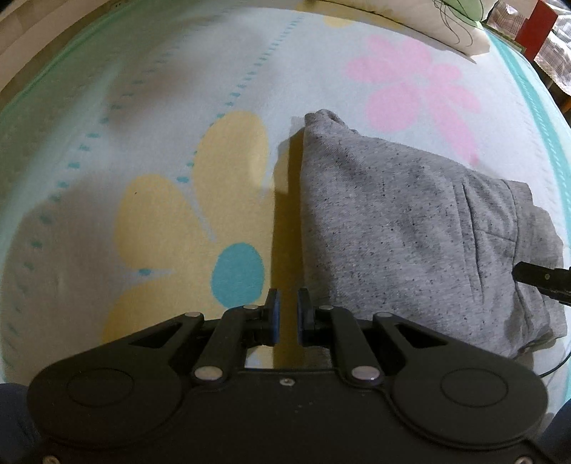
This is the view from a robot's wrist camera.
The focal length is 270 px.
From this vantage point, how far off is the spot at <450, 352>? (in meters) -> About 0.064 metres
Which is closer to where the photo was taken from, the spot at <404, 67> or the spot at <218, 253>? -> The spot at <218, 253>
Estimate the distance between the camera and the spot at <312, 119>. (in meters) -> About 0.223 metres
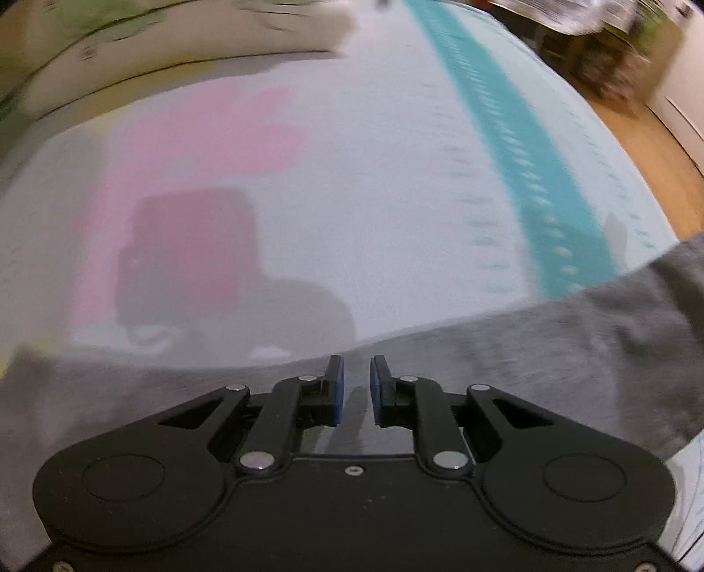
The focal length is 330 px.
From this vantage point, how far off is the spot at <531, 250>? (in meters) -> About 0.248 metres
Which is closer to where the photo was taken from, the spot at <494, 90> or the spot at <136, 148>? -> The spot at <136, 148>
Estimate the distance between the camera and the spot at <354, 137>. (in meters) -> About 0.295 metres
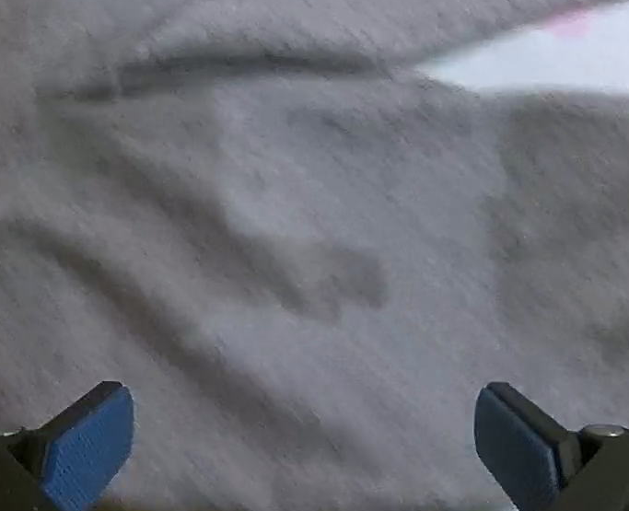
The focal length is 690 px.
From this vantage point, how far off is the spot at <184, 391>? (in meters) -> About 0.275 metres
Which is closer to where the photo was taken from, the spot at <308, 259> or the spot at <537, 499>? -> The spot at <537, 499>
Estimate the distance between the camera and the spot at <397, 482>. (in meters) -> About 0.258 metres
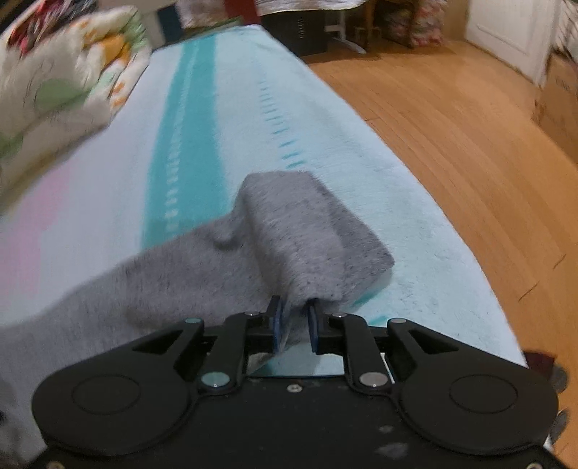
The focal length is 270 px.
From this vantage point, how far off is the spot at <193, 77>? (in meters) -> About 0.492 metres
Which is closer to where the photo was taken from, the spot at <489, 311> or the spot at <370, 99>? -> The spot at <489, 311>
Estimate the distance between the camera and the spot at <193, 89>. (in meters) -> About 0.453 metres
